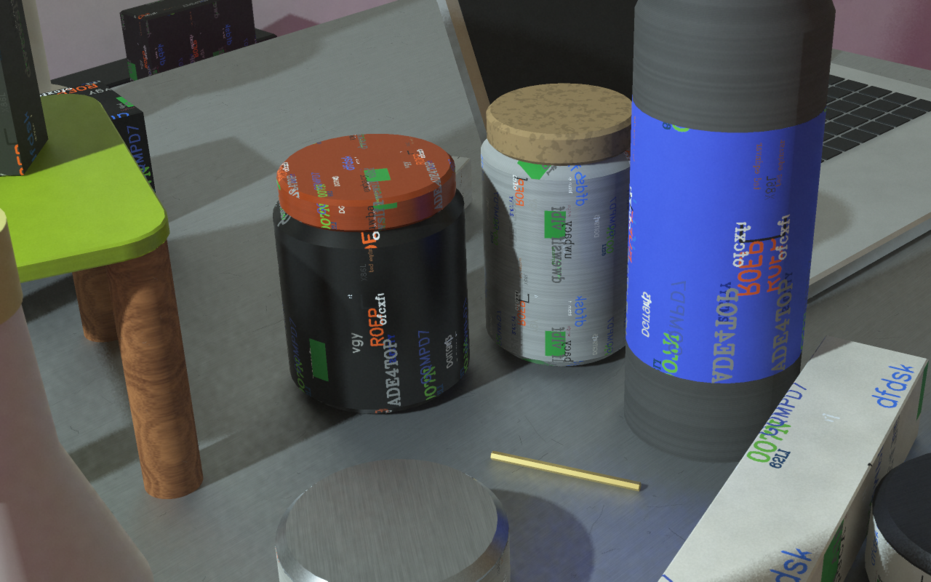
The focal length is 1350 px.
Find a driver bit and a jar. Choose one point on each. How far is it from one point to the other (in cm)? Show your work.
Driver bit: pixel (566, 471), depth: about 56.7 cm
Jar: pixel (372, 271), depth: about 57.5 cm
Offset in the image plane: about 11.7 cm
Depth offset = 57.5 - 56.7 = 0.8 cm
Straight-line distance = sqrt(offset in the image plane^2 + depth offset^2) = sqrt(11.7^2 + 0.8^2) = 11.7 cm
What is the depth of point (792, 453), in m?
0.51
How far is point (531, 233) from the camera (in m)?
0.61
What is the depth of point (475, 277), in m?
0.73
